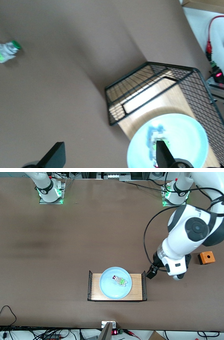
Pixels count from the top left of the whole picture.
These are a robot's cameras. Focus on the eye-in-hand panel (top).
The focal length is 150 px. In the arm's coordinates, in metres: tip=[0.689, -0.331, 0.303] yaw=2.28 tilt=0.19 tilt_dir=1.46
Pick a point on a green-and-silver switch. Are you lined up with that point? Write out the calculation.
Green-and-silver switch: at (4, 51)
Going straight down, the gripper lands at: (104, 84)
Gap right in the image ≈ -0.247 m
Gap up in the image ≈ 0.102 m
Image right, in the arm's axes = (cos(yaw), sin(yaw)) = (cos(2.28), sin(2.28)) = (-0.651, 0.759)
Image up, in the arm's axes = (-sin(yaw), cos(yaw)) = (-0.759, -0.651)
Move = gap right × image right + gap up × image up = -0.247 × (-0.651, 0.759) + 0.102 × (-0.759, -0.651) = (0.083, -0.254) m
Target = tip + move = (0.689, -0.331) + (0.083, -0.254) = (0.772, -0.585) m
Distance to move = √(0.083² + (-0.254)²) = 0.267 m
Lined up (within 0.02 m)? 0.267 ≥ 0.02, so no
